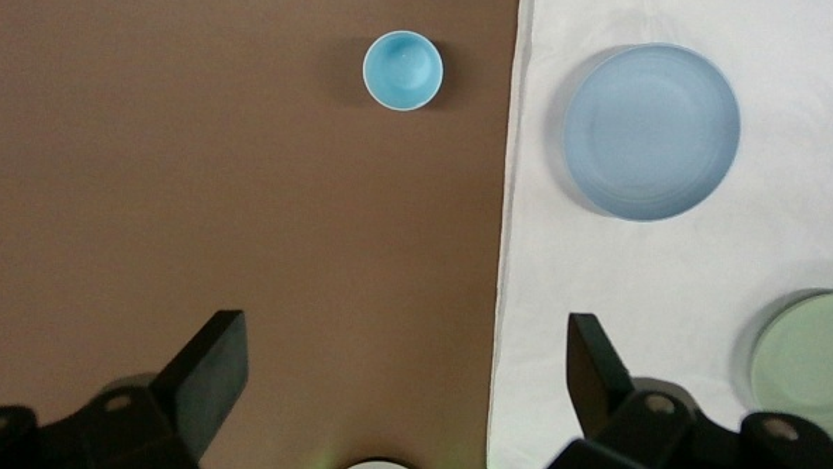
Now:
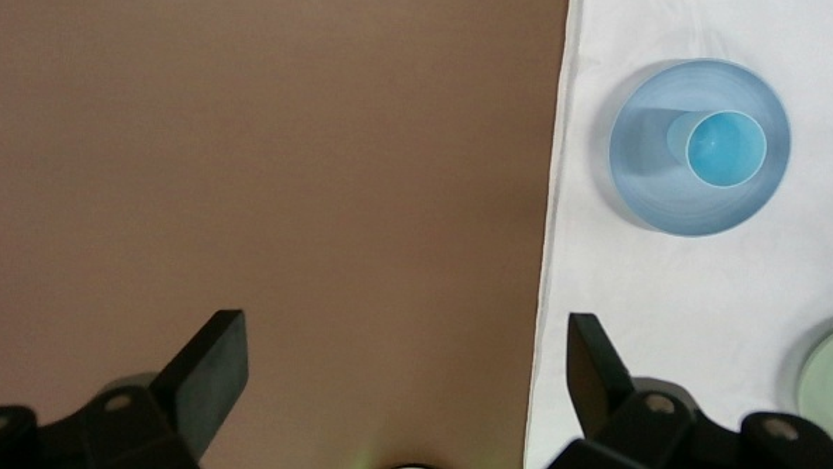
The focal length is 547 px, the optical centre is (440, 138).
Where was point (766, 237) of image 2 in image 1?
[719, 219]
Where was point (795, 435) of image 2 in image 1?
on the gripper
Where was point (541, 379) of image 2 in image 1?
[501, 368]
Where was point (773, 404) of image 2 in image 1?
[728, 383]
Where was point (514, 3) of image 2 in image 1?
out of view
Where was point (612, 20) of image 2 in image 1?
[564, 6]
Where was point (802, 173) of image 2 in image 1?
[753, 156]
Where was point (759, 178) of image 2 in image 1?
[711, 161]
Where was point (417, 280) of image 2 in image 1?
[374, 273]
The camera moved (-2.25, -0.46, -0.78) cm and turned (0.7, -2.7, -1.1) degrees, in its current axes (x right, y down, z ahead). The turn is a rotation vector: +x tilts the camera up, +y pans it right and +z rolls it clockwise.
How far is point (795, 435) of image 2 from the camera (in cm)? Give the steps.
Match in image 1: it moves with the camera, so can't triangulate
Depth: about 9.2 cm
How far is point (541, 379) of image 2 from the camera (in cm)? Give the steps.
Match in image 1: (501, 368)
Lens distortion: small
With the camera's turn undone = (501, 368) rotated by (-0.7, 2.7, 1.1) degrees = (523, 379)
Disparity in x = 523 - 541 = -18 px
Pixels from centre = 523 - 440 = 83 px
Depth = (focal length * move right - pixels from centre * move ahead) / disparity = (547 * (-2.25) - 83 * (-0.78)) / (-18) = (-1230.75 - (-64.74)) / (-18) = -1166.01 / (-18) = 64.8 cm
